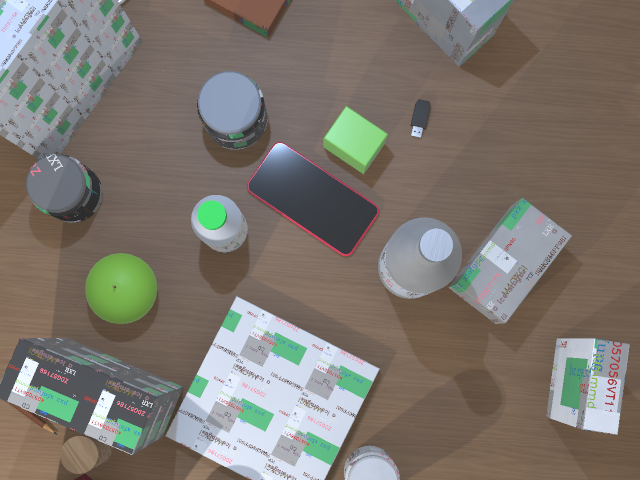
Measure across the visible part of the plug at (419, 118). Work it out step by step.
Physical span ≈ 4.4 cm
Endpoints: (416, 136), (424, 100)
Span in the image = √((424 - 416)² + (136 - 100)²) = 37 px
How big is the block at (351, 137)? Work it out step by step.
Physical span ≈ 5.9 cm
Endpoints: (333, 125), (376, 154)
Span in the image = √((376 - 333)² + (154 - 125)²) = 52 px
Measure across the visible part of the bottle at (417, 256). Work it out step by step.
Physical span ≈ 7.2 cm
Endpoints: (394, 233), (445, 284)
Span in the image = √((445 - 394)² + (284 - 233)²) = 72 px
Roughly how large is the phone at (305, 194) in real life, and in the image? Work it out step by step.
Physical span ≈ 14.8 cm
Endpoints: (261, 164), (364, 234)
Span in the image = √((364 - 261)² + (234 - 164)²) = 125 px
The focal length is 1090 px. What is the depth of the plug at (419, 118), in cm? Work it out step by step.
Distance from the camera = focal length · physical span / span in the image = 1090 · 4.4 / 37 = 129.6 cm
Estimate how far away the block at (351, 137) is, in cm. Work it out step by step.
Distance from the camera = focal length · physical span / span in the image = 1090 · 5.9 / 52 = 123.7 cm
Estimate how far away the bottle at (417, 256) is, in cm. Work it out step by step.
Distance from the camera = focal length · physical span / span in the image = 1090 · 7.2 / 72 = 109.0 cm
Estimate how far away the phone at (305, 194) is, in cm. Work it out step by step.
Distance from the camera = focal length · physical span / span in the image = 1090 · 14.8 / 125 = 129.1 cm
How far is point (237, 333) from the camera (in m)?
1.264
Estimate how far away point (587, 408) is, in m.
1.098
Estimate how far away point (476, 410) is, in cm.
127.6
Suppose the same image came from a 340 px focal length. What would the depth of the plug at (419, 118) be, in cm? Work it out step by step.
Distance from the camera = focal length · physical span / span in the image = 340 · 4.4 / 37 = 40.4 cm
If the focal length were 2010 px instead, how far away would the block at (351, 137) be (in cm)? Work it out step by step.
Distance from the camera = focal length · physical span / span in the image = 2010 · 5.9 / 52 = 228.1 cm
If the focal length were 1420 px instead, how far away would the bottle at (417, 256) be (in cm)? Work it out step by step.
Distance from the camera = focal length · physical span / span in the image = 1420 · 7.2 / 72 = 142.0 cm
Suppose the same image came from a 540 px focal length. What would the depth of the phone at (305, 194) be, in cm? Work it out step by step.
Distance from the camera = focal length · physical span / span in the image = 540 · 14.8 / 125 = 63.9 cm
